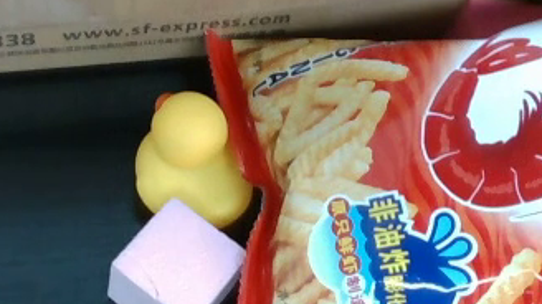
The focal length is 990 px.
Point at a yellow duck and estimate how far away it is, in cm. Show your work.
Position in the image: (184, 159)
Endpoints: (186, 206), (211, 99)
Span in the image = √((211 − 186)² + (206 − 99)²) = 110 px
True span ≈ 4.3 cm
Depth = focal length × true span / span in the image = 990 × 4.3 / 110 = 38.7 cm
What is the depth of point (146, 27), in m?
0.407
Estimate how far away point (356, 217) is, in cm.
33.9
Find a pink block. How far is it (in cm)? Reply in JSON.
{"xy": [172, 275], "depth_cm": 36.3}
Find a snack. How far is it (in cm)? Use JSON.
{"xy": [481, 200], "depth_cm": 33.4}
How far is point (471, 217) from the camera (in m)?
0.333
